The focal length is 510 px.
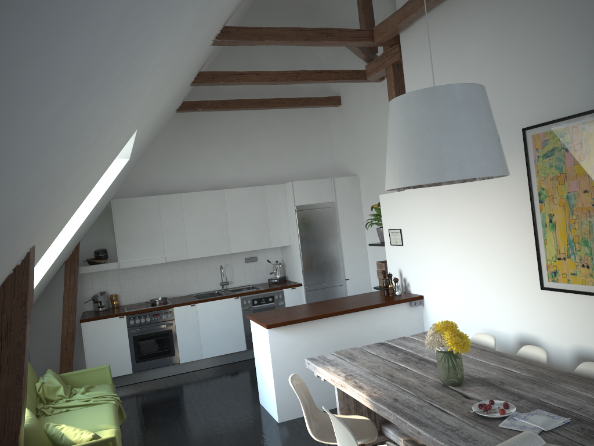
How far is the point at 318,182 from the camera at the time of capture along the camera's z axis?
24.3 feet

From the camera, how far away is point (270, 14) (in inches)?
288

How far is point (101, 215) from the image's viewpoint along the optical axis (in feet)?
23.3

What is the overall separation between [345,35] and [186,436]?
4.05 metres

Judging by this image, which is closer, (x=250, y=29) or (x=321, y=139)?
(x=250, y=29)

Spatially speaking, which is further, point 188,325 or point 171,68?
point 188,325

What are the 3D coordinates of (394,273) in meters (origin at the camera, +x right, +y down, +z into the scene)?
(1.08, 0.57, 5.74)

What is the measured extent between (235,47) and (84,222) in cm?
406

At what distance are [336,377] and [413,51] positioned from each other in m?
3.18

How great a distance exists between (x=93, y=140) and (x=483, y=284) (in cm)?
343

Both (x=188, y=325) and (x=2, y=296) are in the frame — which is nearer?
(x=2, y=296)

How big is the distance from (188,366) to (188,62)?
4.32 metres

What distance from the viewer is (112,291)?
7105 mm

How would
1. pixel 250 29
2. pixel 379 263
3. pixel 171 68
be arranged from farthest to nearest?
pixel 379 263 > pixel 250 29 > pixel 171 68

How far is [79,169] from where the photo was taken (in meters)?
2.24

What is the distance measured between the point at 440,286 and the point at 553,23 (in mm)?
2484

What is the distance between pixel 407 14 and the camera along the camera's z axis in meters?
4.53

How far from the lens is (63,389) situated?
463cm

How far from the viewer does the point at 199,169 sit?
7567 mm

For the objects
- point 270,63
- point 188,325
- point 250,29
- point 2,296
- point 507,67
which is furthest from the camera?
point 270,63

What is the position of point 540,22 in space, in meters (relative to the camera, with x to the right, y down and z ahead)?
(1.67, -1.37, 3.52)

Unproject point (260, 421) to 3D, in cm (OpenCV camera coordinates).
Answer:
(-34, 185, 482)

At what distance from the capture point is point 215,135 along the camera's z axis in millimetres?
7667
